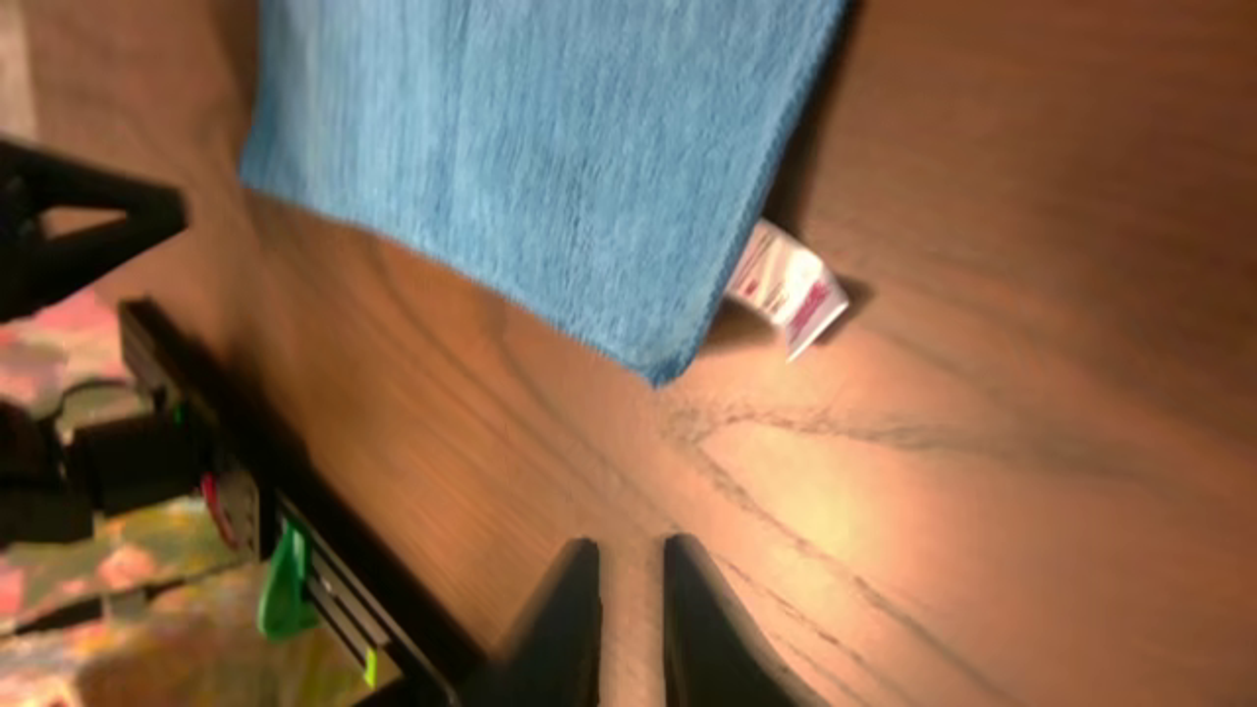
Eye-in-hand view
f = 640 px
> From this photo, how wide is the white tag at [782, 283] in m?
0.029 m
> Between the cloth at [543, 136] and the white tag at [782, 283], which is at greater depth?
the cloth
